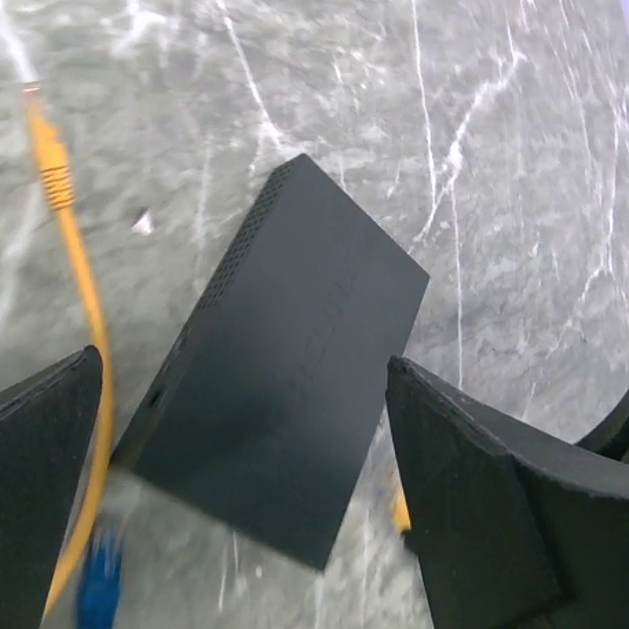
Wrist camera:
the blue plug horizontal side vs hand	Left
viewer distance to the blue plug	7 in
